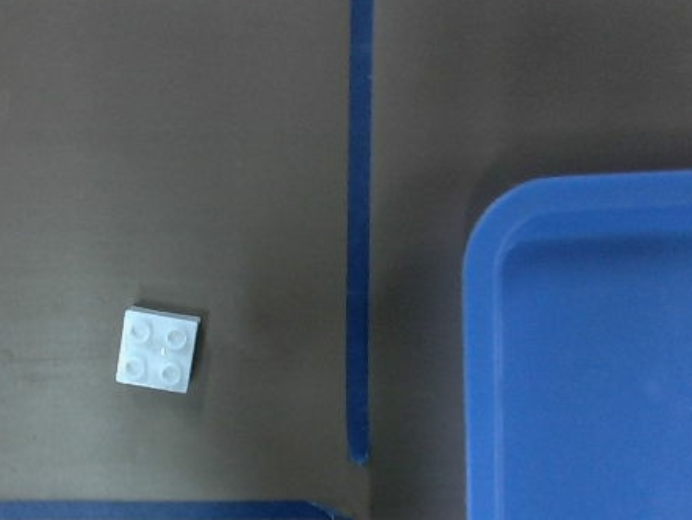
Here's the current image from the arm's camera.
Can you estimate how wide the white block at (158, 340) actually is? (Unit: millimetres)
33
